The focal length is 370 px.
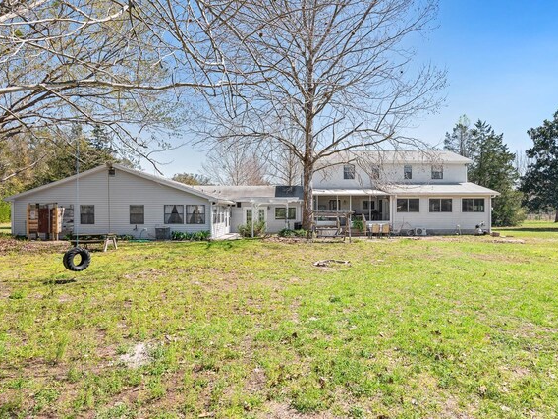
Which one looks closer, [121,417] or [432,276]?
[121,417]

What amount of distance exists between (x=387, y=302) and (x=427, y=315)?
3.03 feet

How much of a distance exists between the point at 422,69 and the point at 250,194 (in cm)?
1551

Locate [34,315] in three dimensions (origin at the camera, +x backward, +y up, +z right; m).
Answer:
(-6.01, -1.69, -3.90)

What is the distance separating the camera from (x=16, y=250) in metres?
15.6

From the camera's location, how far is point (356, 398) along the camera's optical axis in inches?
129

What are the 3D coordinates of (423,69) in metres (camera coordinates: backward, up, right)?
(-15.06, 5.71, 5.92)

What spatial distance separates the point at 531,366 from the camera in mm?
3874

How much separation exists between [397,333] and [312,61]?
4.45 meters

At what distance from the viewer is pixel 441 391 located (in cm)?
336

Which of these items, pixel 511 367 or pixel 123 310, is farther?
pixel 123 310

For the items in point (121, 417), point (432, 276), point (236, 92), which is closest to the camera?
point (121, 417)

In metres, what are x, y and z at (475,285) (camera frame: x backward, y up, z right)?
(-8.01, -1.66, 4.29)

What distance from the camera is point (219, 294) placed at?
7.50 meters

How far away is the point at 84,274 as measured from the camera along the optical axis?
31.9 feet

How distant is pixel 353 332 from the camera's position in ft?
16.2

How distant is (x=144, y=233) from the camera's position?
854 inches

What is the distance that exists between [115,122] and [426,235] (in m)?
21.0

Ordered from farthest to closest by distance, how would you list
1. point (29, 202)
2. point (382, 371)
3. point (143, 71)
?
point (29, 202) → point (143, 71) → point (382, 371)

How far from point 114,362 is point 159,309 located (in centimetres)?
222

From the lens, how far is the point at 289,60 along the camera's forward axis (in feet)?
16.2

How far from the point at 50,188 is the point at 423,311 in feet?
74.2

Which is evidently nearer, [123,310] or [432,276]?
[123,310]
